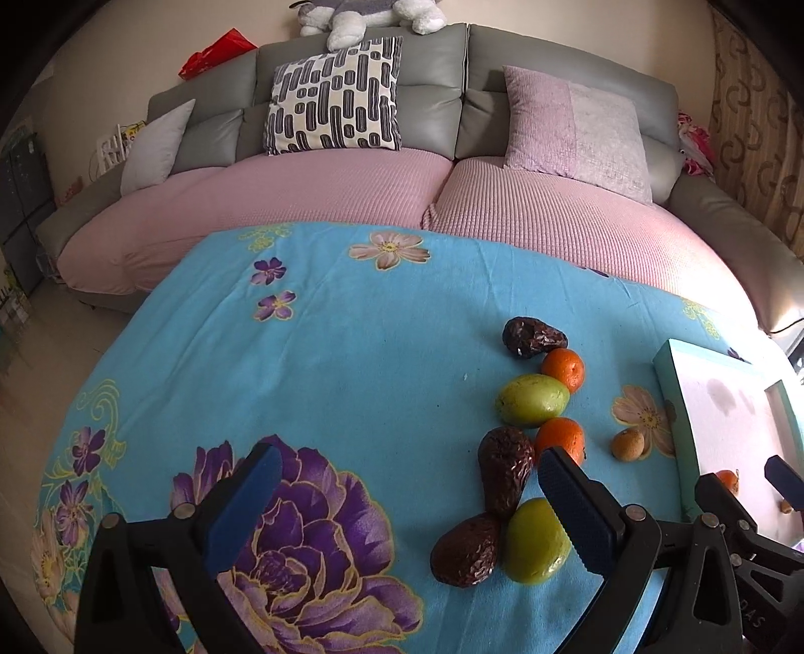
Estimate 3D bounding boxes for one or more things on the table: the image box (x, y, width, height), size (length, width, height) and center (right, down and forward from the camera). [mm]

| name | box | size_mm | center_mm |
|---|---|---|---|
| dark red dried date | [502, 316, 66, 43] | [56, 22, 31] | [106, 13, 227] |

